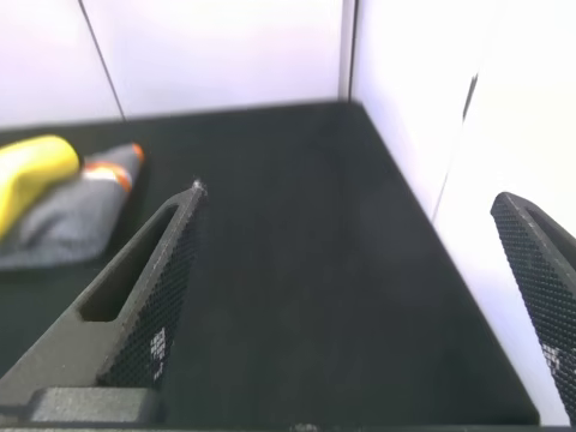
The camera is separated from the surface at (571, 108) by 10.2 in.
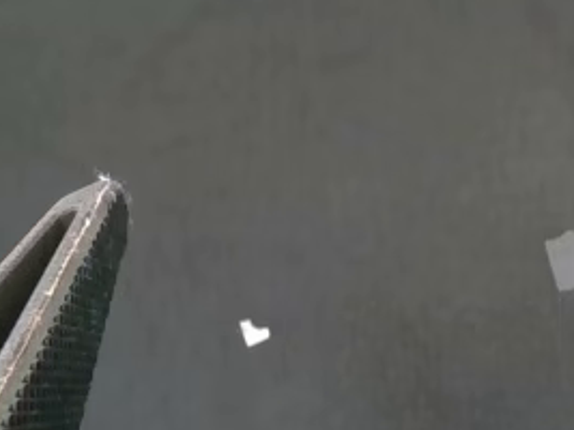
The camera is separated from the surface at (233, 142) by 17.1 in.
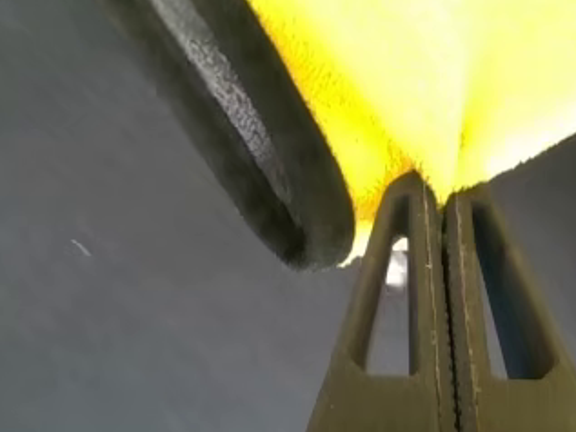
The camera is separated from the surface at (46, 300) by 8.5 in.
